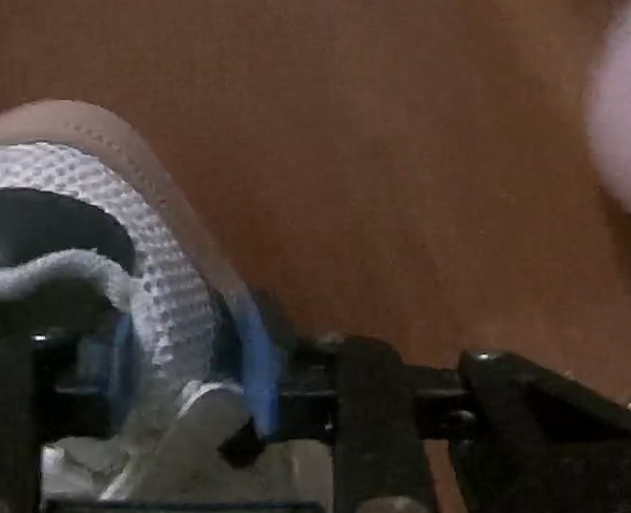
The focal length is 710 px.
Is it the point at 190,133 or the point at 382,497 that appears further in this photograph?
the point at 190,133

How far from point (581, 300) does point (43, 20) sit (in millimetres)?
237

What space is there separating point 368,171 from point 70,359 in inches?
6.67

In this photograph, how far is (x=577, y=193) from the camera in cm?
23.9

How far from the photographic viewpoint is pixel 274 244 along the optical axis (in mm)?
262

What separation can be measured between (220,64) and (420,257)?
0.10 meters

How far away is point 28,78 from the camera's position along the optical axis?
0.27m

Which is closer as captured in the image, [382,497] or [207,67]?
[382,497]

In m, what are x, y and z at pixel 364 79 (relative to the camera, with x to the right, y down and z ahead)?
(0.018, -0.061, 0.247)

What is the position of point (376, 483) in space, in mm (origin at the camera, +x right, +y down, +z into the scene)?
(7, 22, 68)

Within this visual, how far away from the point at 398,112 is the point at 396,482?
193 millimetres

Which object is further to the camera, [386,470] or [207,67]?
[207,67]

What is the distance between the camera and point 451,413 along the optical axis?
3.64 inches

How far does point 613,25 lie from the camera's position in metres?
0.23

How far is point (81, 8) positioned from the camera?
26.2 cm

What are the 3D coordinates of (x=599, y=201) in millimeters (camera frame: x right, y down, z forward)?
(101, -16, 238)

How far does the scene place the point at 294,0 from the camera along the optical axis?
0.25m

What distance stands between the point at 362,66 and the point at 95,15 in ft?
0.36

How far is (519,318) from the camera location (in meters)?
0.25

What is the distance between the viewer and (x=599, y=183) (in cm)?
23.8

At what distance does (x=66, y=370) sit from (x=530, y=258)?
0.19 metres
